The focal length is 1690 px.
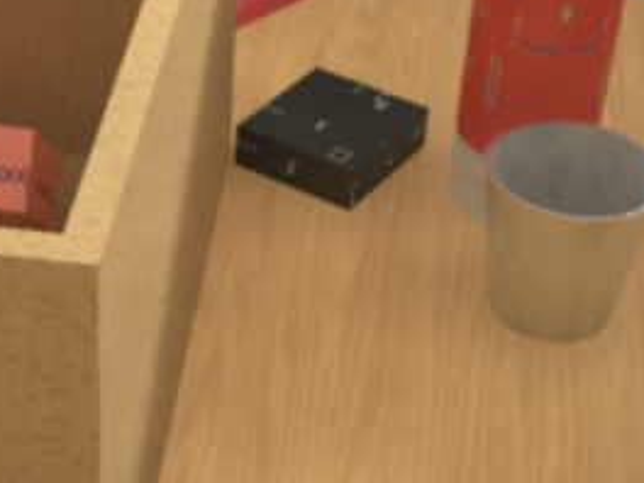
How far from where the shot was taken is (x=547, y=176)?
85.9 centimetres

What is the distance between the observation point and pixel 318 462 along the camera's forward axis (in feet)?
2.47

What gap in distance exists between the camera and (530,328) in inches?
32.83

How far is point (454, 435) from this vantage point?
2.545 ft

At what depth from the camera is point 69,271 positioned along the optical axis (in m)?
0.50
